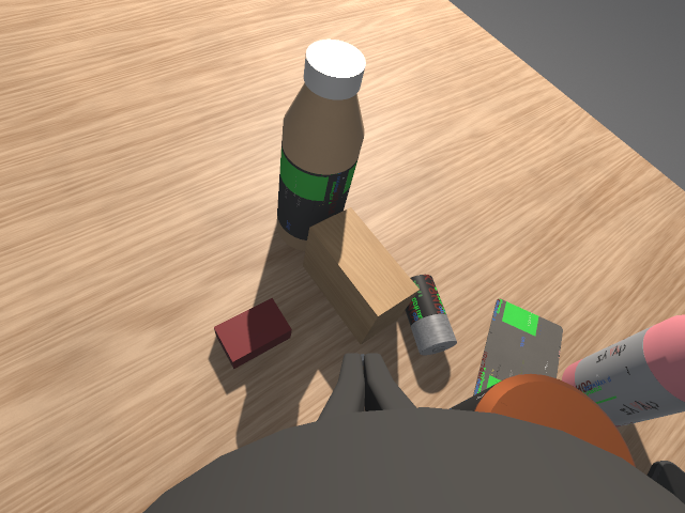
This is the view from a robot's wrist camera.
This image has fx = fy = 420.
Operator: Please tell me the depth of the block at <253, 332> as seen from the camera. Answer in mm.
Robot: 265
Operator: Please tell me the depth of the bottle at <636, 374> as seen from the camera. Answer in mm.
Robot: 239
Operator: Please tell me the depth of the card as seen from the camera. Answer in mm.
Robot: 308
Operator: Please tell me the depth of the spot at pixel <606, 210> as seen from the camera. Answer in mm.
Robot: 399
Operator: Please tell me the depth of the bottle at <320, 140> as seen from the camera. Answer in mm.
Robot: 229
